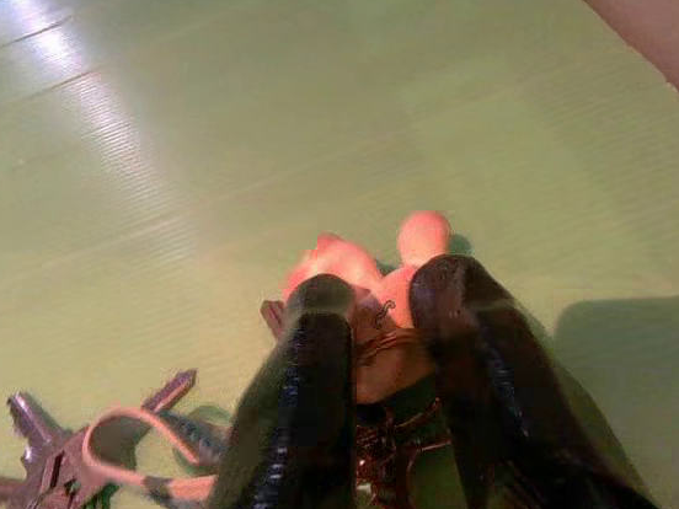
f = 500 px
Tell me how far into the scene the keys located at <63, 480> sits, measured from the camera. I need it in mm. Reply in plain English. The depth of the keys located at <63, 480> is 128mm.
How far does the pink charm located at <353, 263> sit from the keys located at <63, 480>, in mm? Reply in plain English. Between the keys located at <63, 480> and the pink charm located at <353, 263>, the distance is 93mm.
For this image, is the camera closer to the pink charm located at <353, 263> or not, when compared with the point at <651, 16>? yes
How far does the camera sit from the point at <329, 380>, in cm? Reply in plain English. The point at <329, 380> appears at a camera distance of 7cm.
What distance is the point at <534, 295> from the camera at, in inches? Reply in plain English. The depth of the point at <534, 295> is 5in.
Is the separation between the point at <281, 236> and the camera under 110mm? no
